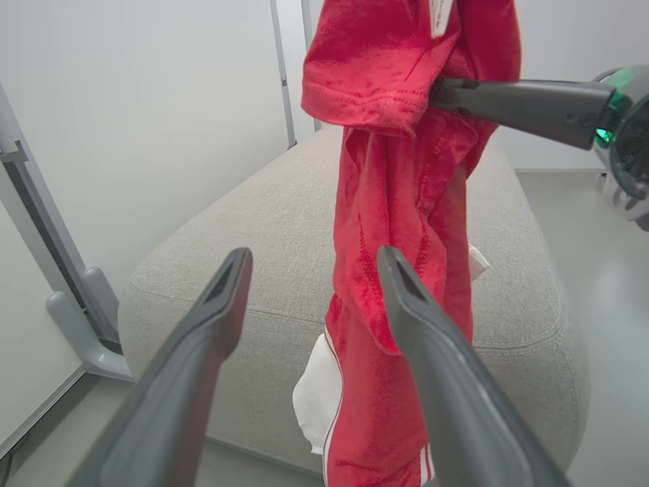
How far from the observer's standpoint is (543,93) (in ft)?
0.424

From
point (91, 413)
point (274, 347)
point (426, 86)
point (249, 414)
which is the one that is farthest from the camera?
point (91, 413)

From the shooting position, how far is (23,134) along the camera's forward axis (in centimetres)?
51.7

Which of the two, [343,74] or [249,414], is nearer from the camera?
[343,74]

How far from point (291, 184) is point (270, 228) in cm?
14.4

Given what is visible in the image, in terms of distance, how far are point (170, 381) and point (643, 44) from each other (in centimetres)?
148.8

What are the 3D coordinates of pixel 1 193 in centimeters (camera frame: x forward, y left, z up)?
(49.7, 51.0, 7.8)

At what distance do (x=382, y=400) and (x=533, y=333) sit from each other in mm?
184

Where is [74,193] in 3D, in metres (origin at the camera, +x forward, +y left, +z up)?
(0.609, 0.473, 0.094)

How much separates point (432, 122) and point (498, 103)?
0.106 ft

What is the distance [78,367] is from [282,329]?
22.43 inches

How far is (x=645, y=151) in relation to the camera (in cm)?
11.7

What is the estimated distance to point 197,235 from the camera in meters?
0.477

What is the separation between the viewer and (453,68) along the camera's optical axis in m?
0.151

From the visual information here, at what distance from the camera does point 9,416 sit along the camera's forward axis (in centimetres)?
52.9

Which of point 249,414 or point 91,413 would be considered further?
point 91,413

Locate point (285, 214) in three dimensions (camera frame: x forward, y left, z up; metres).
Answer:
(0.471, 0.055, 0.042)

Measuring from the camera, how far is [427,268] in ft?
0.516

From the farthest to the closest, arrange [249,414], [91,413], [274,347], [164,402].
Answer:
[91,413] > [249,414] > [274,347] > [164,402]

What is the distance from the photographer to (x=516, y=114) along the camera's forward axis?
5.41 inches

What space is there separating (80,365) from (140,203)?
0.360 metres

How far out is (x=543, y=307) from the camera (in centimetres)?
30.0
